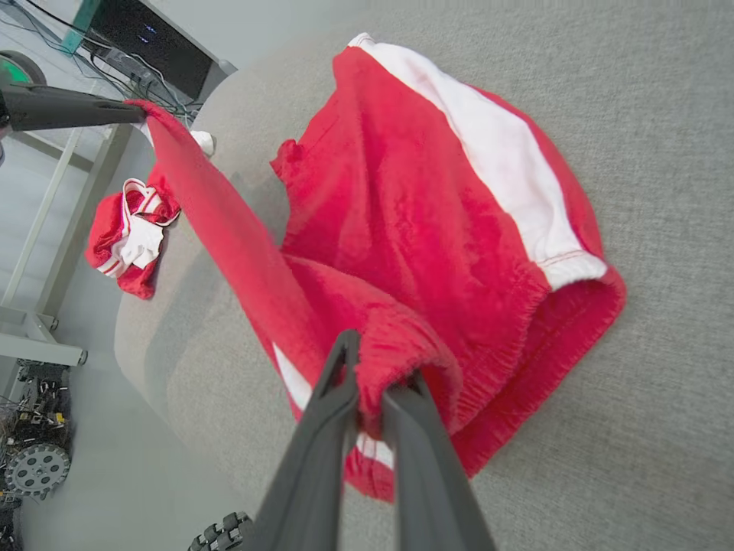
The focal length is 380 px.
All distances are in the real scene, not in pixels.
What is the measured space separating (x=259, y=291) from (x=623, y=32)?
0.855 ft

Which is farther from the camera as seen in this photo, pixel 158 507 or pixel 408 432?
pixel 158 507

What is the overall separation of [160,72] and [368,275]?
1.86m

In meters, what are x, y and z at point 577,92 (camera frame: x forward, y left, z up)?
(0.222, -0.125, 0.109)

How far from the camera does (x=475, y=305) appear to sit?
0.18m

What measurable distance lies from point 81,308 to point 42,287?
30.7 cm

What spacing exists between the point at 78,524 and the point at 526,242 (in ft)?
7.30

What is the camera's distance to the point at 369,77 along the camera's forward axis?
0.941 ft

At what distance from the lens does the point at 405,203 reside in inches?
9.05

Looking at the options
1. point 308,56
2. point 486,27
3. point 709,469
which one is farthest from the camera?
point 308,56

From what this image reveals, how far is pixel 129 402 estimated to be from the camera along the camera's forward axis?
155.1 centimetres

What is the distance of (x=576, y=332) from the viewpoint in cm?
17.2

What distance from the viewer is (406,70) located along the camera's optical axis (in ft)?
0.88

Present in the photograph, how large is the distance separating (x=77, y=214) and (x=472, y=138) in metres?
2.67

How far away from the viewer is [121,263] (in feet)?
1.60

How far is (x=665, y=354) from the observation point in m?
0.16

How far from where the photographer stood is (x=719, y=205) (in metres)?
0.16

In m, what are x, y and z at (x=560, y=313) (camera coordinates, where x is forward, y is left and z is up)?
(0.174, -0.089, -0.017)

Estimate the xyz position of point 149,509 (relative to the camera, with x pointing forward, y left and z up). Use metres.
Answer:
(1.253, 0.736, -0.792)

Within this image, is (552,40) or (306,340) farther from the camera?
(552,40)

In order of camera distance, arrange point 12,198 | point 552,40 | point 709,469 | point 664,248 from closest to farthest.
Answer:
point 709,469 < point 664,248 < point 552,40 < point 12,198

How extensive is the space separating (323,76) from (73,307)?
8.348 feet

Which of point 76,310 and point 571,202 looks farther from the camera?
point 76,310
